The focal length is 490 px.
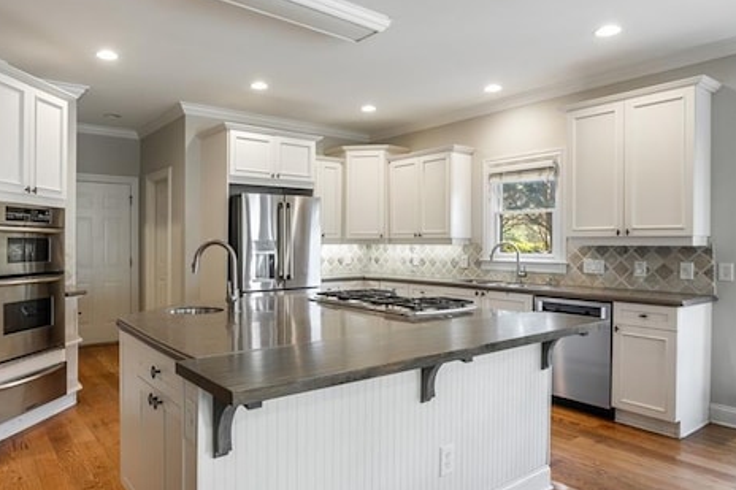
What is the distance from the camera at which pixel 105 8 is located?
2.70 m

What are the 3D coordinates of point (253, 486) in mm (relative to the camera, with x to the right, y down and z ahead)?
(-374, 775, 1559)

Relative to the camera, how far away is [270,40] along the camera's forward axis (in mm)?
3252

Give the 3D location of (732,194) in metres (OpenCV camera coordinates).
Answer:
(2.48, -0.35, 3.72)

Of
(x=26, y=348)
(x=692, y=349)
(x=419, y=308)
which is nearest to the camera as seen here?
(x=419, y=308)

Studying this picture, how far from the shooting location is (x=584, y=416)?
387 cm

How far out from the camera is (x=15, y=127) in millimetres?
2943

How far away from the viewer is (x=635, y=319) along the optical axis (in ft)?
11.9

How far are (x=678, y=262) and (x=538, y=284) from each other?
106 centimetres

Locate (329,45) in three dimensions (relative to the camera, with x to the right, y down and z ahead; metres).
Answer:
(-0.28, -1.38, 3.40)

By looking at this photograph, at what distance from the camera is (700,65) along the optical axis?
386 cm

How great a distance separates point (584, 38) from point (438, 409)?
274 cm

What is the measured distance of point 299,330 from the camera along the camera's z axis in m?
1.97

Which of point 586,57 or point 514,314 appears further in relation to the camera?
point 586,57

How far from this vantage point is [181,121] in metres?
4.82

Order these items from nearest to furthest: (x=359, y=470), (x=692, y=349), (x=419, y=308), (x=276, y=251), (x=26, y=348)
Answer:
(x=359, y=470) → (x=419, y=308) → (x=26, y=348) → (x=692, y=349) → (x=276, y=251)

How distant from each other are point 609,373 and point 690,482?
977 millimetres

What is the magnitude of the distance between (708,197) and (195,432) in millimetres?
3797

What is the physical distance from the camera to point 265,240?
458cm

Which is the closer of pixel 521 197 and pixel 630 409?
pixel 630 409

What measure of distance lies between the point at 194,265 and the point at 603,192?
317cm

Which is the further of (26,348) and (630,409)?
(630,409)

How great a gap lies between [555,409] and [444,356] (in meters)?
2.81
